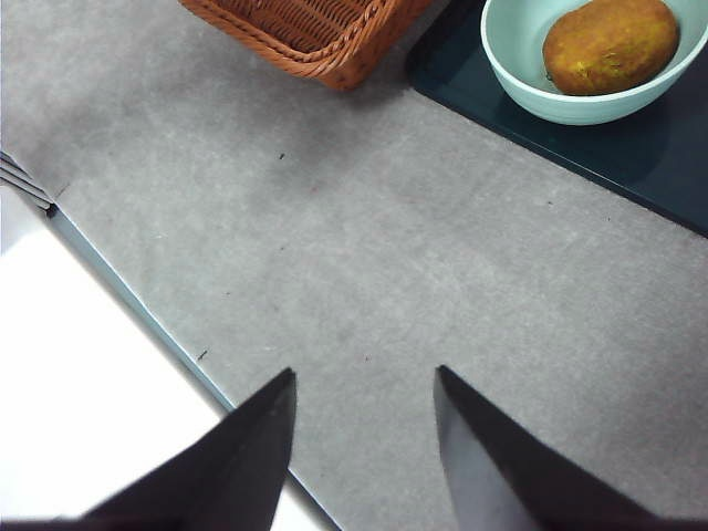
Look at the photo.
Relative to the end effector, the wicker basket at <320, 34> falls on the left.
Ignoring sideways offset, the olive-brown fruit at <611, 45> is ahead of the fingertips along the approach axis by 199 mm.
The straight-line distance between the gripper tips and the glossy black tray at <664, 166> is 257 mm.
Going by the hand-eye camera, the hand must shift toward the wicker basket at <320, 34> up.
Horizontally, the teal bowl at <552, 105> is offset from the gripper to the right.
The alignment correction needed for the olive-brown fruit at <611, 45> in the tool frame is 138 mm right and 85 mm up.
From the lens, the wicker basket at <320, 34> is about 405 mm away.
